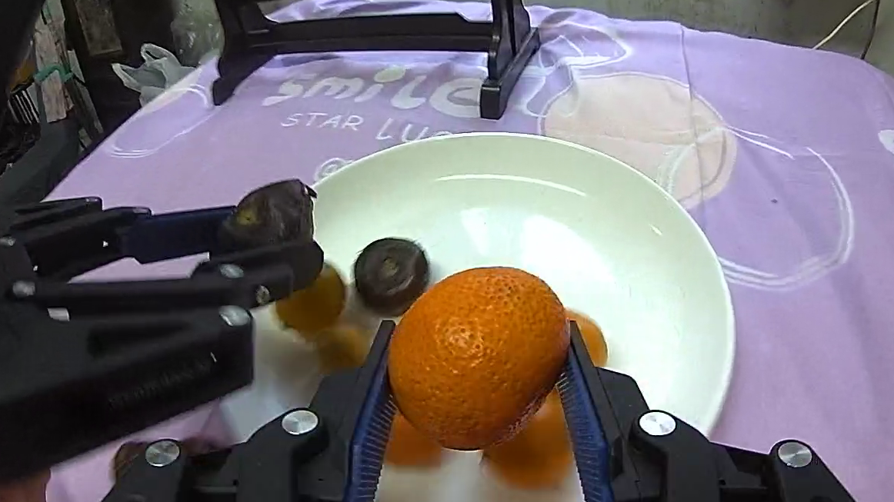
Width of the orange at pixel (479,347) greater than 2 in? Write 1 for yes and 0 for no.
Answer:
0
Not the pixel distance, the real one: how far is the yellow fruit at pixel (317,306) from the black framed screen stand at pixel (253,38)?
Answer:
The yellow fruit at pixel (317,306) and the black framed screen stand at pixel (253,38) sit about 17.3 in from each other.
What's the length of the vector from the orange at pixel (479,347) to the white oval plate at pixel (552,208)?
Answer:
The direct distance between the orange at pixel (479,347) and the white oval plate at pixel (552,208) works out to 8.0 in.
